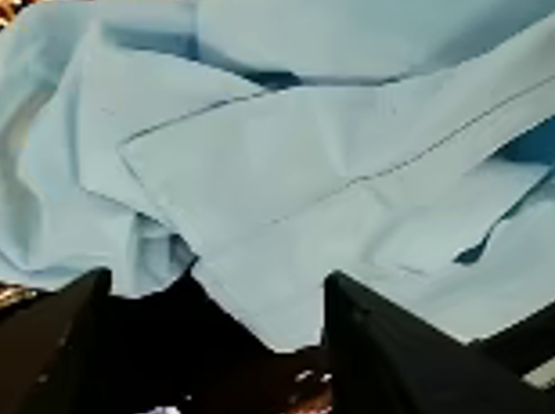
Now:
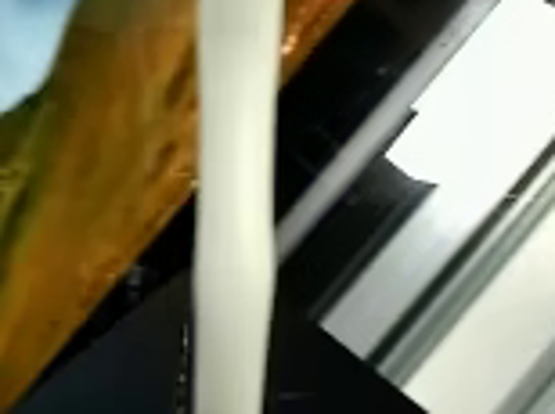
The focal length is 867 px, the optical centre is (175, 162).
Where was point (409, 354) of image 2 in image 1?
out of view
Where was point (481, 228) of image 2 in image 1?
out of view
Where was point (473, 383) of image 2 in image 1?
out of view
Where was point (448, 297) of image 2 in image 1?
out of view
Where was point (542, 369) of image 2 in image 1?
out of view
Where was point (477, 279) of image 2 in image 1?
out of view
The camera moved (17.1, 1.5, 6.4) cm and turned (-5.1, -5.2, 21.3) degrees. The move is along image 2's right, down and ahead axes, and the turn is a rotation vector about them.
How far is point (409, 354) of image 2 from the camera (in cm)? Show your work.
In image 1: out of view, so can't triangulate
Depth: about 36.5 cm
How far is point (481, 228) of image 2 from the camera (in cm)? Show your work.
In image 1: out of view, so can't triangulate
Depth: about 36.7 cm
